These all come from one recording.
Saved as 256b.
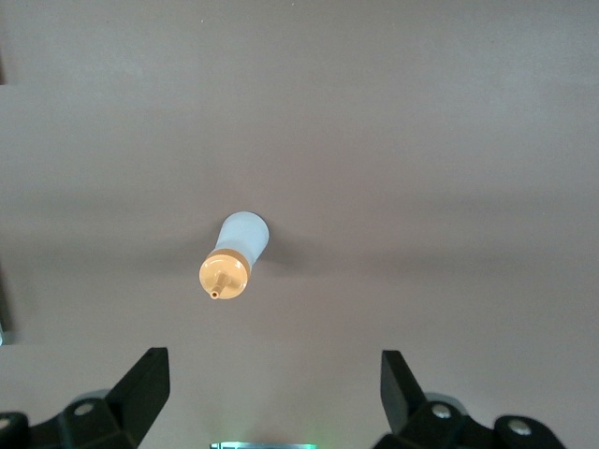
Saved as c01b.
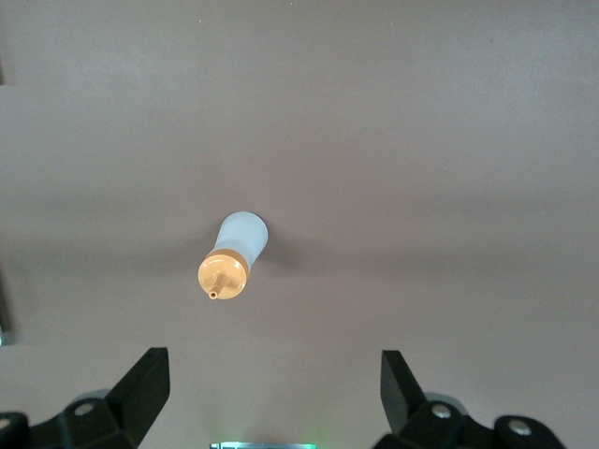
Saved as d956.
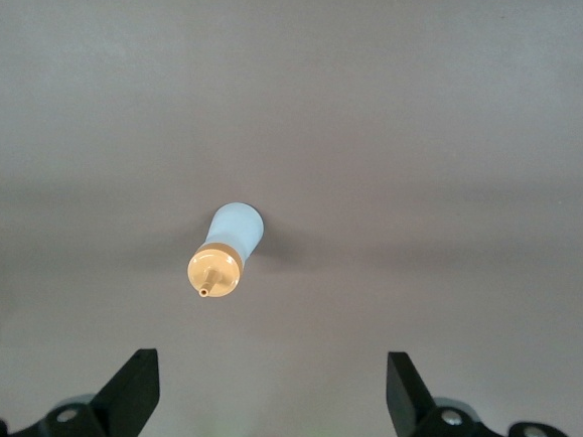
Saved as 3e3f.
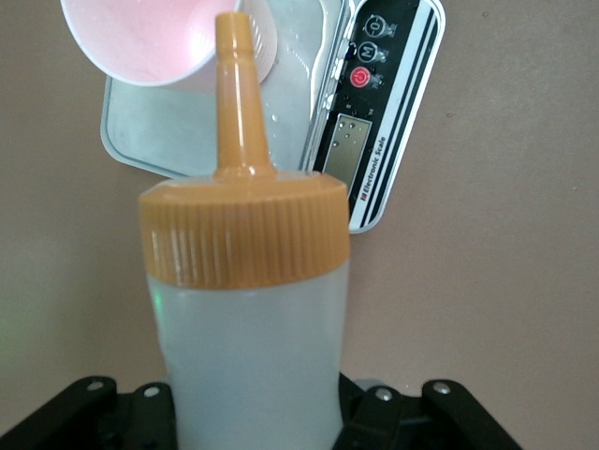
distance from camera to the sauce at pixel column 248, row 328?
8.0 cm

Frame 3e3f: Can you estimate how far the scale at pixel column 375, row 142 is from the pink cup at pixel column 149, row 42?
13.4 cm

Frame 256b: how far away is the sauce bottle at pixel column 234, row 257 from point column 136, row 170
23.7 cm

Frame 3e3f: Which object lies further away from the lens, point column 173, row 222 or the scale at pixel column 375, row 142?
the scale at pixel column 375, row 142

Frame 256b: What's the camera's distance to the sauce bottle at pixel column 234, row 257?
38.7 cm

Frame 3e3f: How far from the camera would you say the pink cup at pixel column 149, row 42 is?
16.9 cm

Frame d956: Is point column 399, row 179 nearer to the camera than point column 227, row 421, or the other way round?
point column 399, row 179

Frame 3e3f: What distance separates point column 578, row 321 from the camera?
23.7 cm

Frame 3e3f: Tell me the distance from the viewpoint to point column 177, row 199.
7.5 cm

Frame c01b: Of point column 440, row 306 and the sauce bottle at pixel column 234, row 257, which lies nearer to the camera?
the sauce bottle at pixel column 234, row 257

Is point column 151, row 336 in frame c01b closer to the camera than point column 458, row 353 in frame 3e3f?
no

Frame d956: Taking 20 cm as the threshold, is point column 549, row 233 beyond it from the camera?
yes

